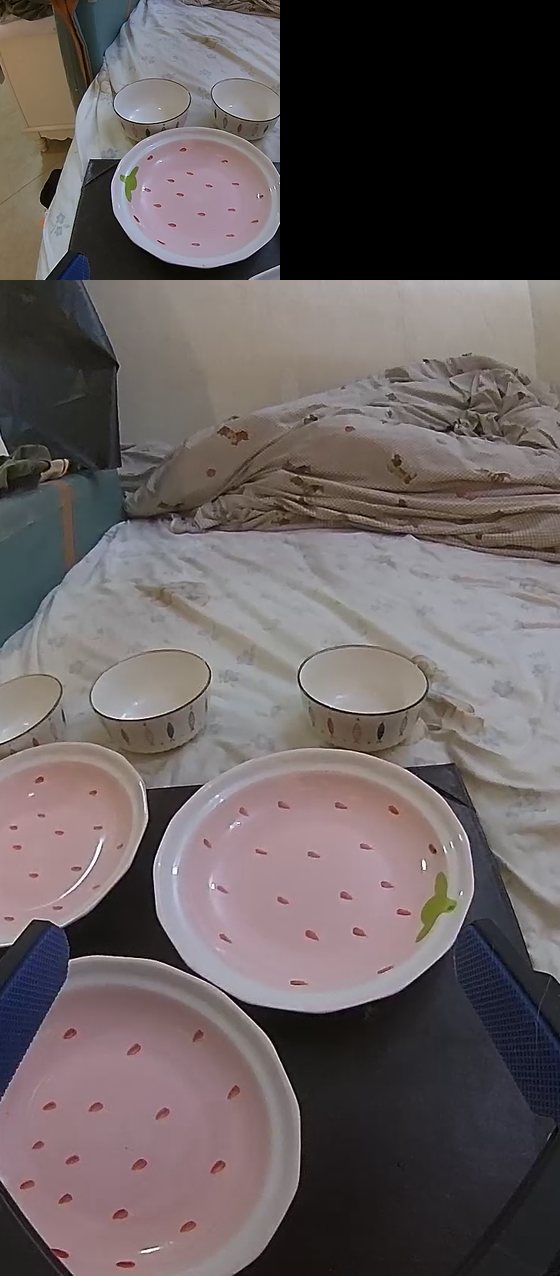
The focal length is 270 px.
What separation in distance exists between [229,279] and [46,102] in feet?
2.715

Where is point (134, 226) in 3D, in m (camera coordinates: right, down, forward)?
(-0.007, 0.085, 0.263)

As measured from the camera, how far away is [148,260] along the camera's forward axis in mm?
260

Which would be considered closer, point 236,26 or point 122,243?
point 122,243

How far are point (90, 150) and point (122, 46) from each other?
0.330 metres

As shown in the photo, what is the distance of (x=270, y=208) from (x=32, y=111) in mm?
885

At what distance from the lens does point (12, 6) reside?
64.0cm

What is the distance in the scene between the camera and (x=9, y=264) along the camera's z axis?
738mm

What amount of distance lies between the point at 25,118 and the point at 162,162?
2.597ft

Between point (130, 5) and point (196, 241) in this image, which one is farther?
point (130, 5)

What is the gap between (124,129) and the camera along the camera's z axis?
15.28 inches

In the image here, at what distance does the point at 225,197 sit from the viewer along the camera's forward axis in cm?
30.2

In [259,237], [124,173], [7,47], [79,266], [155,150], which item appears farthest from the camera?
[7,47]

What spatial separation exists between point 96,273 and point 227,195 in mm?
175

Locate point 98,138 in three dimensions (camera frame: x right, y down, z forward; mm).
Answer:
(-62, -2, 403)

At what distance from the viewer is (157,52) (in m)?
0.584

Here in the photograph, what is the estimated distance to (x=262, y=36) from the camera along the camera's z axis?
2.257 feet

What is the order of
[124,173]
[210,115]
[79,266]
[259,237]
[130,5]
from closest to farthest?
[79,266] → [259,237] → [124,173] → [210,115] → [130,5]

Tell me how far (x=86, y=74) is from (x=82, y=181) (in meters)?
0.263

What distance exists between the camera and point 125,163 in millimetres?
319

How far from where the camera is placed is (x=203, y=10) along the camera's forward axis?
919 millimetres

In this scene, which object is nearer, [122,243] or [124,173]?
[122,243]

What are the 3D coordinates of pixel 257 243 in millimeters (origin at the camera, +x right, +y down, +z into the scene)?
(110, 98, 227)
